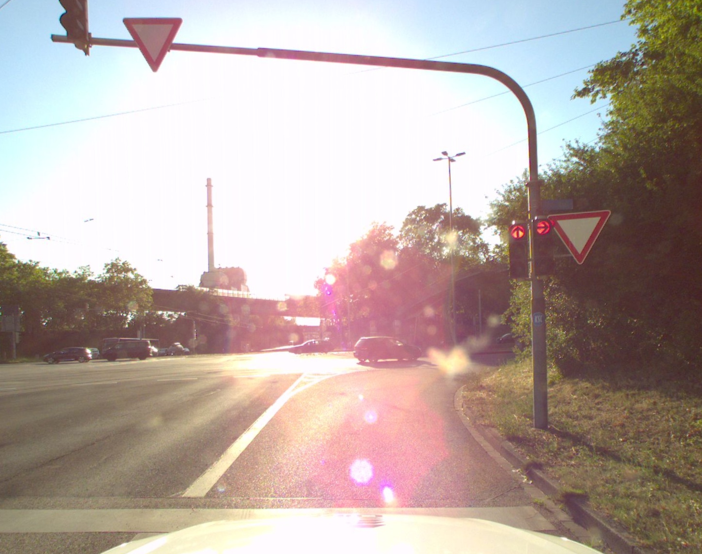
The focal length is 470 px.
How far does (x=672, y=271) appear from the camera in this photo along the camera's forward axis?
822 centimetres

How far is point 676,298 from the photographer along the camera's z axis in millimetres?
7765

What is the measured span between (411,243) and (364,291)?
11085 millimetres

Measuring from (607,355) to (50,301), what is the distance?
2719 inches

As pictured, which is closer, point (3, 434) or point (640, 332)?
point (3, 434)

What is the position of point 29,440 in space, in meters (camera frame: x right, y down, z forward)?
(-5.01, 2.52, 6.91)

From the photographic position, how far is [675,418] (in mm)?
6056

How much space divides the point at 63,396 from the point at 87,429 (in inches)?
252

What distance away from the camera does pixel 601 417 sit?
22.6ft

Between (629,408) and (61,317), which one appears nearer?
(629,408)

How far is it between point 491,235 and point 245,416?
8.38m

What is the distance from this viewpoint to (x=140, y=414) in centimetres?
942

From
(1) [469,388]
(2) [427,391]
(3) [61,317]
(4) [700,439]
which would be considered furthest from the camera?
(3) [61,317]

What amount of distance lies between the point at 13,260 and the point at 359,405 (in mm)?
79328

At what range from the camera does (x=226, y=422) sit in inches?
328

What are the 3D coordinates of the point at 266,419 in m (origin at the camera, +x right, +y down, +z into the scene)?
(-1.59, 2.65, 8.46)

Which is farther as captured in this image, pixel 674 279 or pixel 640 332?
pixel 640 332

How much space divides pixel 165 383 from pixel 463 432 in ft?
41.1

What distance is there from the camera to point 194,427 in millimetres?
7862

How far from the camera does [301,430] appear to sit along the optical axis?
749 centimetres

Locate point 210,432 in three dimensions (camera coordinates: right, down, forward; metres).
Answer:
(-2.30, 2.51, 7.34)

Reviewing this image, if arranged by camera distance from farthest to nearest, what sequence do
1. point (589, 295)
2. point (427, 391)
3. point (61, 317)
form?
point (61, 317), point (427, 391), point (589, 295)

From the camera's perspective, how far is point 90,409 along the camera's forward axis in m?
10.2
